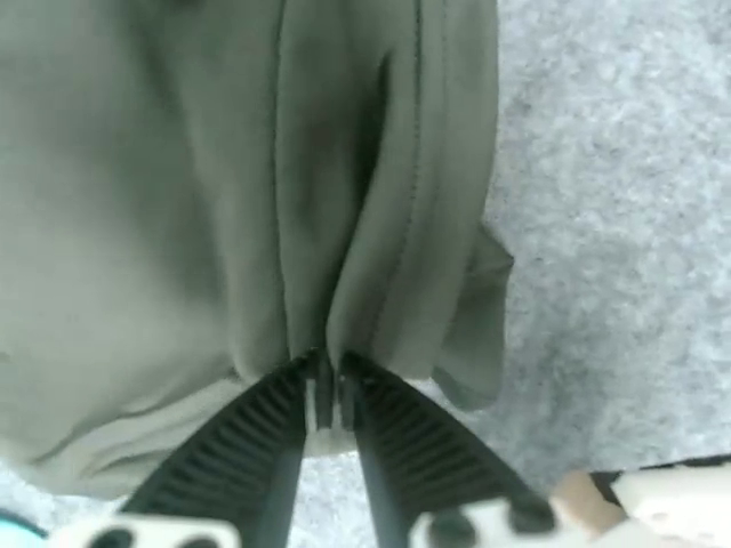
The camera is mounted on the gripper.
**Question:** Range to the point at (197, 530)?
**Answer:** 0.073 m.

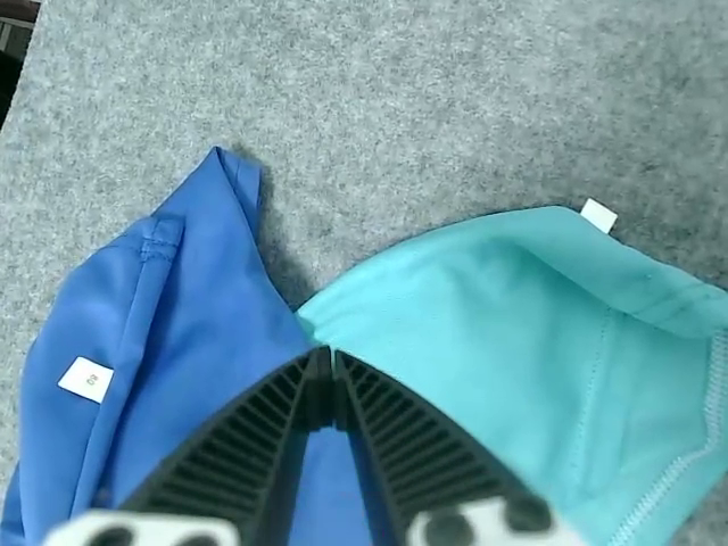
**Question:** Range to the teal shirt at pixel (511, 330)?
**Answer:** 0.202 m.

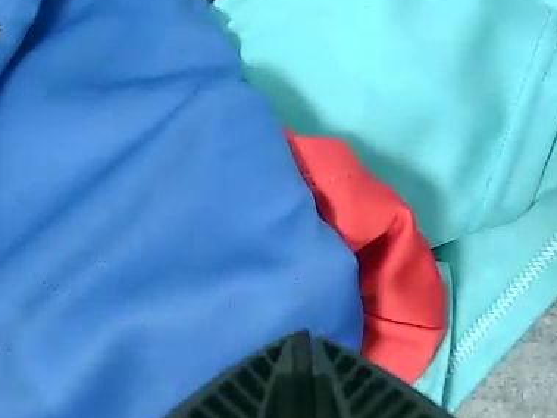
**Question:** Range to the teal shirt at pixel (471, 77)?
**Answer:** 0.219 m.

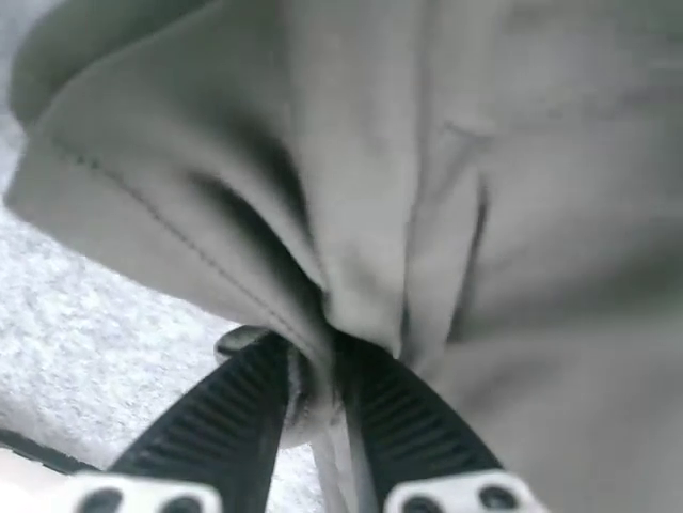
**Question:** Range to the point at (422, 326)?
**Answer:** 0.132 m.

